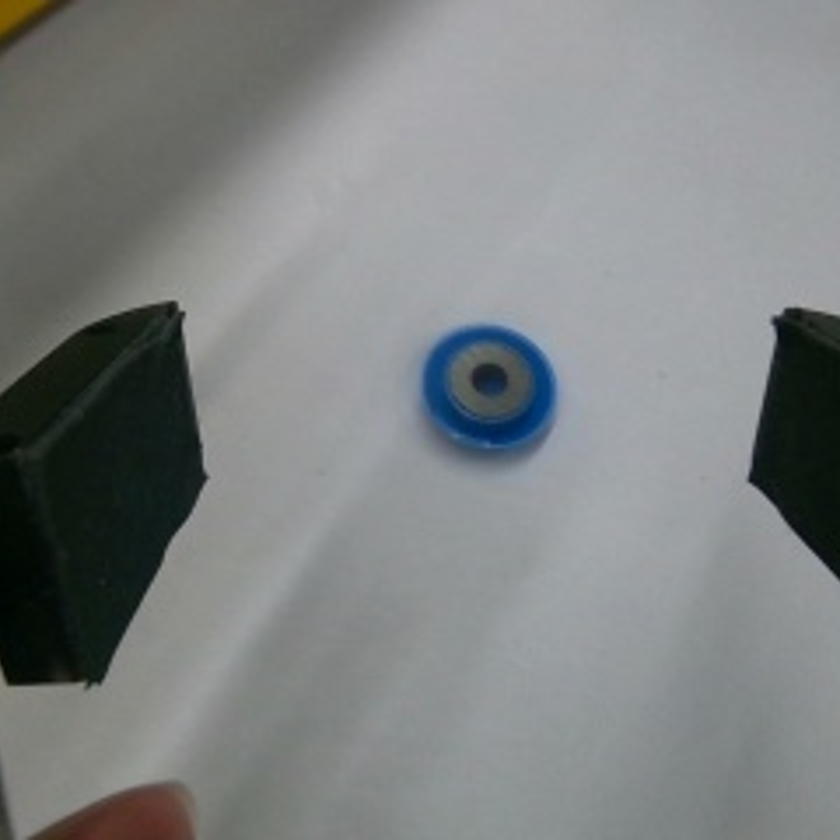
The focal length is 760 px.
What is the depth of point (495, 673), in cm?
14.3
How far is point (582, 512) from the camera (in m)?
0.158
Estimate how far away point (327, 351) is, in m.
0.170
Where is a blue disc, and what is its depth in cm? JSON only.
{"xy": [488, 372], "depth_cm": 16.7}
